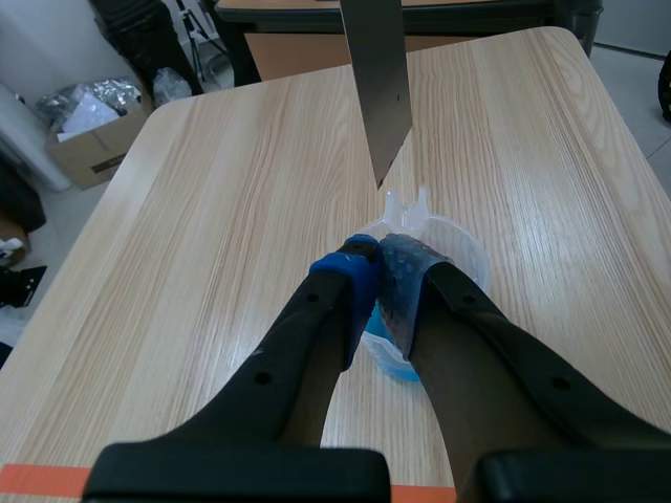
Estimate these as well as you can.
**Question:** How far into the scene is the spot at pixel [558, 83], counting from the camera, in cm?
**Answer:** approx. 45.1cm

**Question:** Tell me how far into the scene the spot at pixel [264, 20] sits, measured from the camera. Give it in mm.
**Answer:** approx. 866mm

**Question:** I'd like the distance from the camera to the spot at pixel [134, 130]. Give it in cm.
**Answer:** approx. 189.2cm

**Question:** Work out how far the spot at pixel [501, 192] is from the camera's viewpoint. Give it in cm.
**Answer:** approx. 37.6cm

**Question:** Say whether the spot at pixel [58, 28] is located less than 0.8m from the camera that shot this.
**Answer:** no

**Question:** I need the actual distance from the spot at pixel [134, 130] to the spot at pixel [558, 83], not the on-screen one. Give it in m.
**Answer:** approx. 1.910m

